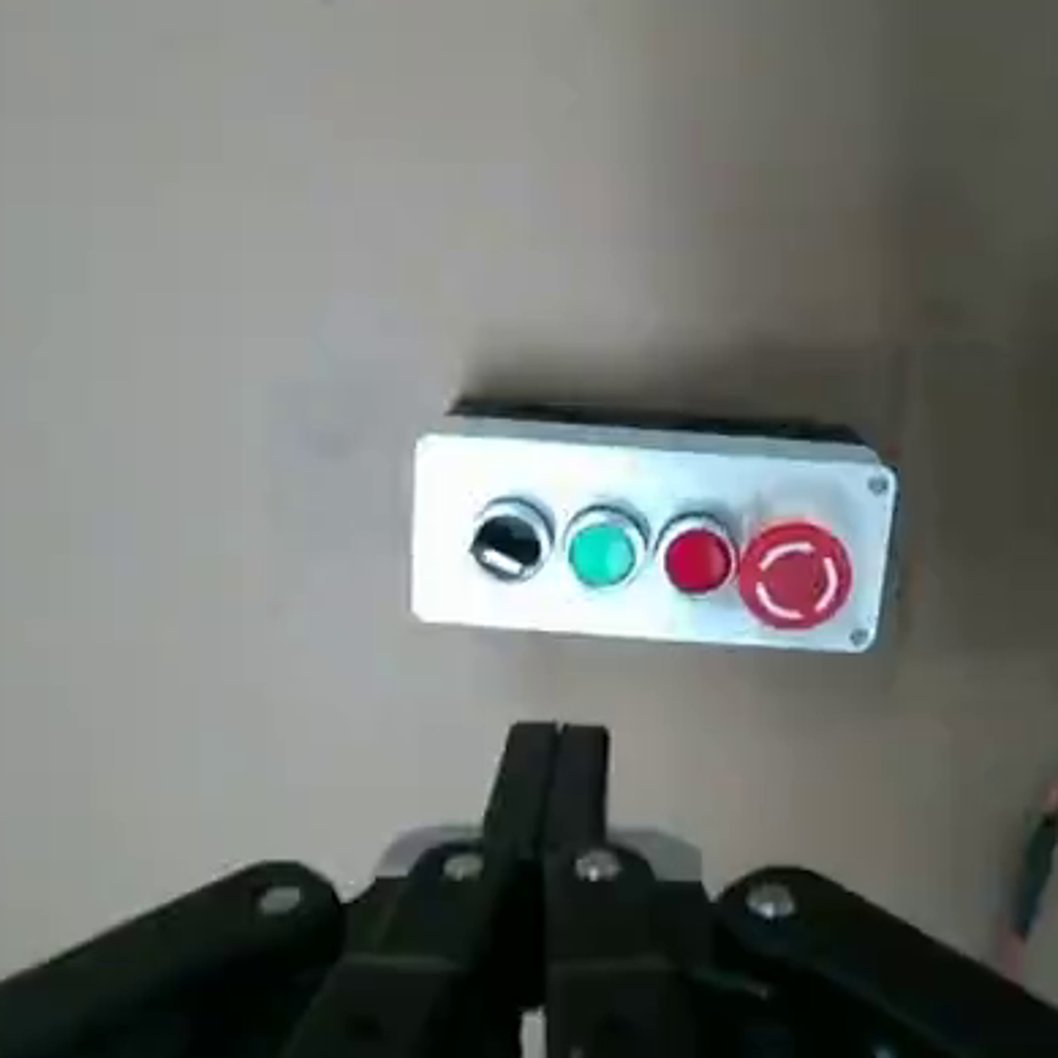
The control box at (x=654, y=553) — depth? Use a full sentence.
The range from the camera to the control box at (x=654, y=553) is 37.2 centimeters.
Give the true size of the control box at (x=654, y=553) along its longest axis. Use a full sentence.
Measured along its longest side, the control box at (x=654, y=553) is about 17.1 centimeters.
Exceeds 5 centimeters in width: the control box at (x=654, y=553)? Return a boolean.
True
